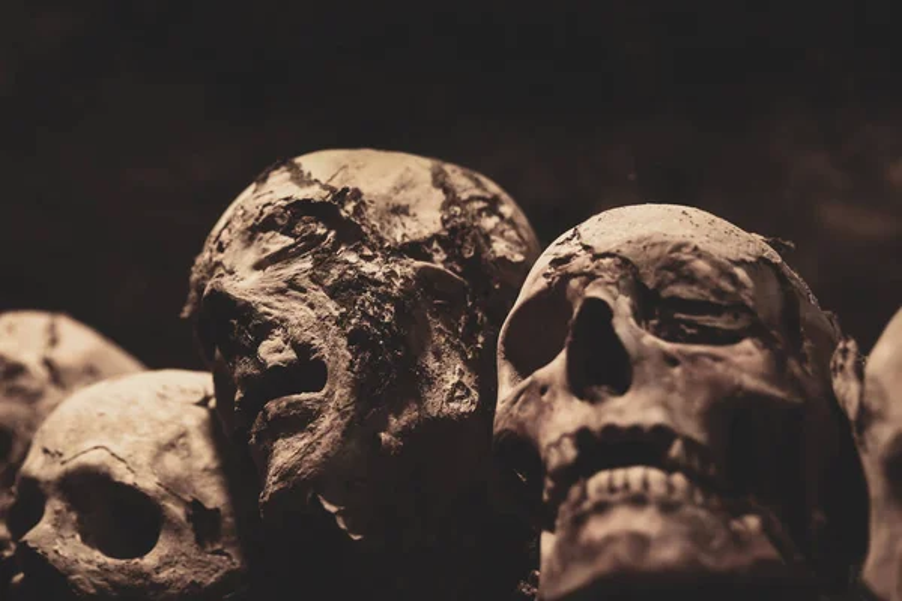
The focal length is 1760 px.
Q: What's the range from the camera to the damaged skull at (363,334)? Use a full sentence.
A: The estimated depth of the damaged skull at (363,334) from the camera is 843 millimetres.
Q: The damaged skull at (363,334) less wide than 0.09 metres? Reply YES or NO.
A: NO
